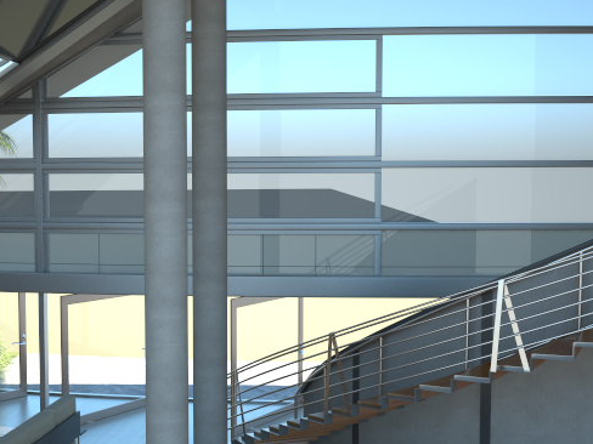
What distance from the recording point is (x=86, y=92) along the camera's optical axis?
15731mm

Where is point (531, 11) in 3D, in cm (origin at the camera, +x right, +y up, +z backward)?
(327, 294, -1548)

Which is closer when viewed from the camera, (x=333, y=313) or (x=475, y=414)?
(x=475, y=414)

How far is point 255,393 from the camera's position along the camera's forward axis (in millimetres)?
15764

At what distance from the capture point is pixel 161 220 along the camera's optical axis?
9.22 meters

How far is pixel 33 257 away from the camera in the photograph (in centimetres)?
1598

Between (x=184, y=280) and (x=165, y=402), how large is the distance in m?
1.07

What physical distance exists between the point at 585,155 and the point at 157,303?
8.40 m

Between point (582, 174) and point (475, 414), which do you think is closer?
point (475, 414)

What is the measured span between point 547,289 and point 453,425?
67.8 inches

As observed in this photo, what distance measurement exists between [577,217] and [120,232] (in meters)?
6.56

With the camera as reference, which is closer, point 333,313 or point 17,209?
point 17,209

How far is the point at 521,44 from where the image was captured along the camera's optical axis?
15.5 meters

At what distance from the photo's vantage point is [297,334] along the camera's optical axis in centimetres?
1695

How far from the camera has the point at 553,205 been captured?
15.6 metres

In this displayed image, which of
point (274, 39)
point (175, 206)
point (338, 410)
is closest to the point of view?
point (175, 206)

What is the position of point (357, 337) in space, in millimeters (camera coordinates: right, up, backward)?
(1409, -2683, -24958)

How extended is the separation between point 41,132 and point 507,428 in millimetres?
8480

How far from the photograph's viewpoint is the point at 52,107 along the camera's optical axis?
51.7 feet

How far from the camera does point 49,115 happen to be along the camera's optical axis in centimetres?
1586

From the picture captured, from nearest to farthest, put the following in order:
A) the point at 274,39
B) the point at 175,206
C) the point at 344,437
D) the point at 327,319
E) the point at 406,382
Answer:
the point at 175,206, the point at 406,382, the point at 344,437, the point at 274,39, the point at 327,319

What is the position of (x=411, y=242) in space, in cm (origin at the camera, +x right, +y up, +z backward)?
(162, -29, -1550)

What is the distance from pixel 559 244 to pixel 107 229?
6512 mm
